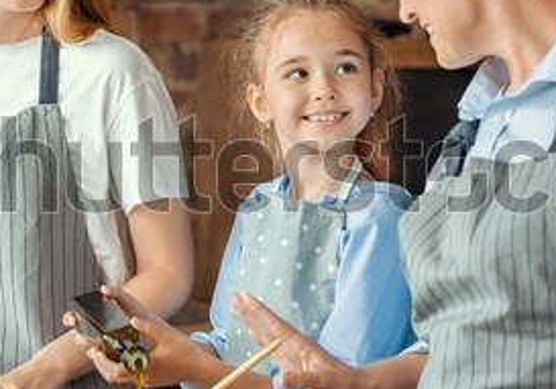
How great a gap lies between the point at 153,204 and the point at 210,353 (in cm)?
47

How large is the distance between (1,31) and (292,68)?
552mm

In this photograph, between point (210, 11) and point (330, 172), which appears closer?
point (330, 172)

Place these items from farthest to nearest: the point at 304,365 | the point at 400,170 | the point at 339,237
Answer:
the point at 400,170 > the point at 339,237 > the point at 304,365

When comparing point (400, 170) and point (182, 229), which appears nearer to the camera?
point (182, 229)

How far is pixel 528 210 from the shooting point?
3.46 metres

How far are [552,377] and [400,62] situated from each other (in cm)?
342

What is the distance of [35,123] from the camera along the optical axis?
4.71 metres

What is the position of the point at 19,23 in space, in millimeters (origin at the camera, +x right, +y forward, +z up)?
(-393, 4825, 260)

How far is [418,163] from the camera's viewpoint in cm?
686

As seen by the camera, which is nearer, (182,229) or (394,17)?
(182,229)

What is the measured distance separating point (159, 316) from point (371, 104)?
0.44 metres

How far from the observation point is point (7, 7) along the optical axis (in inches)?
187

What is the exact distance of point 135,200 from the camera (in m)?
4.67

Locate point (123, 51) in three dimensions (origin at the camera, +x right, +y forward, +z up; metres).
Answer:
(-0.23, 4.73, 0.21)

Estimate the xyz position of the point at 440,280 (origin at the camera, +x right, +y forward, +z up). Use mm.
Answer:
(186, 3635, -98)

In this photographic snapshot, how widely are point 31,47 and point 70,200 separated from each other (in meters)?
0.25

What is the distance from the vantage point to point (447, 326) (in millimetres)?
3613

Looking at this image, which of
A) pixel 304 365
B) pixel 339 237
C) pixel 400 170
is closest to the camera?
pixel 304 365

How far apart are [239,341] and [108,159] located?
0.47 m

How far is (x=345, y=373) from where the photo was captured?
379 cm

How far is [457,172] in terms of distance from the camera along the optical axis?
12.6 feet

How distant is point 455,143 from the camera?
12.8 feet
